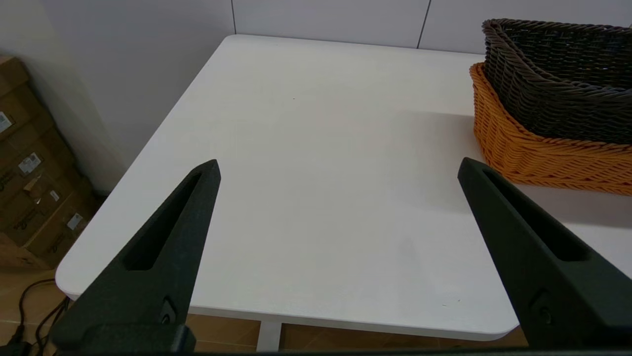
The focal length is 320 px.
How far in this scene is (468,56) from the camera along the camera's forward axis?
0.691 m

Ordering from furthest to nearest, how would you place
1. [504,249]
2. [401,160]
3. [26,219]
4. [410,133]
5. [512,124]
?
[26,219] > [410,133] > [401,160] > [512,124] > [504,249]

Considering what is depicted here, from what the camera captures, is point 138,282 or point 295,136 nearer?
point 138,282

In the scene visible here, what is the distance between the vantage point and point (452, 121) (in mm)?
507

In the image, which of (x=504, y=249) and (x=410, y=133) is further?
(x=410, y=133)

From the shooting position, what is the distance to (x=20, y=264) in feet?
2.988

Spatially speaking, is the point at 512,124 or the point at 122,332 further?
the point at 512,124

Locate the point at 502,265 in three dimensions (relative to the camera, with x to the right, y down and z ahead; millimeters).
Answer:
(55, 25, 95)

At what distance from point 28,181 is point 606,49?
126.5 cm

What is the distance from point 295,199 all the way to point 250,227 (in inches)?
2.39

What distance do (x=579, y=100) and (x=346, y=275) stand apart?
0.992 ft

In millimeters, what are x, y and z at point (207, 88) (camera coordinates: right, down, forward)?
(-185, -152, 516)

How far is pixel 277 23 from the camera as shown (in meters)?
0.660

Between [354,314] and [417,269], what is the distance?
0.266 ft

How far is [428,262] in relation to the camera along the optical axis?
0.320m

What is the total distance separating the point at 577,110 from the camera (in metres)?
0.338

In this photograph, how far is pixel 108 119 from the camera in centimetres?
85.5

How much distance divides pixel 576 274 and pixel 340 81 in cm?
53.5

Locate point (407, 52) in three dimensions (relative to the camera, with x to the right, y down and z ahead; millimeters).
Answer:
(183, -276, 674)

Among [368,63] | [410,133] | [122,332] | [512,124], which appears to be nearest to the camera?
[122,332]

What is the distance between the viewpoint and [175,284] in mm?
77

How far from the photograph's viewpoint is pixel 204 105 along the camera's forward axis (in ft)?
1.589

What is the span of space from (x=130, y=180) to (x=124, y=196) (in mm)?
25
